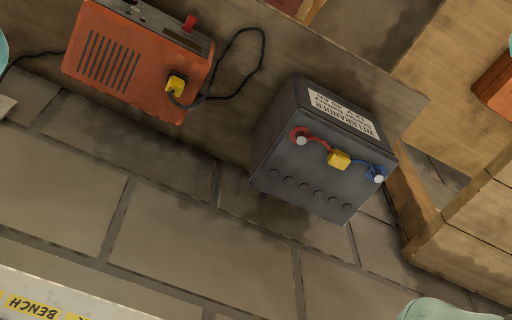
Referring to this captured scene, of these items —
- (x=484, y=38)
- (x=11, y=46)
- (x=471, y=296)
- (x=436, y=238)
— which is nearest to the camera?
(x=11, y=46)

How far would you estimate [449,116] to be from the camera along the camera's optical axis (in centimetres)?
162.9

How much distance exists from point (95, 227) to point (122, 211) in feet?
0.213

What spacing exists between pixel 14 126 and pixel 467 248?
3.202ft

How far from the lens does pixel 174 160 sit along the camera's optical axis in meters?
0.910

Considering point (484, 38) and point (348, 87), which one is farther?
point (484, 38)

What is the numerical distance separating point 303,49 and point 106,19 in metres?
0.363

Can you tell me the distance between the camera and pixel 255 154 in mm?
869

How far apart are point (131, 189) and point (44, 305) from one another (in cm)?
35.8

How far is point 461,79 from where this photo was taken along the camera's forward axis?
61.04 inches

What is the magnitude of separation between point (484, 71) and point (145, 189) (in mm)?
1272

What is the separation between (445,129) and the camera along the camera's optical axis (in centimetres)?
165.8

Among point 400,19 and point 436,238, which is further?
point 400,19

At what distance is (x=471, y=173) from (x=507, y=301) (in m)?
0.726

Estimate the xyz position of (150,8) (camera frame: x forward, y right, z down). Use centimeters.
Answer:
(79.4, -18.6, -26.8)

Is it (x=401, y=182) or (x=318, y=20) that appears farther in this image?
(x=318, y=20)

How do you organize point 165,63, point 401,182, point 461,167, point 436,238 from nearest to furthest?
point 165,63 < point 436,238 < point 401,182 < point 461,167

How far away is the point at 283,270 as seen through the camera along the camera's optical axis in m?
0.823

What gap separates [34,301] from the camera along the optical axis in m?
0.438

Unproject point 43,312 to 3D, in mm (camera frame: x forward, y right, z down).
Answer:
(434, -205, 147)

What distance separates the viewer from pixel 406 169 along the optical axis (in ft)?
4.222

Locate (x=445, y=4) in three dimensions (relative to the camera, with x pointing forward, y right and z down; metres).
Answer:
(1.413, 0.595, -0.488)

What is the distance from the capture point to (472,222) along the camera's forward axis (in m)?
0.998
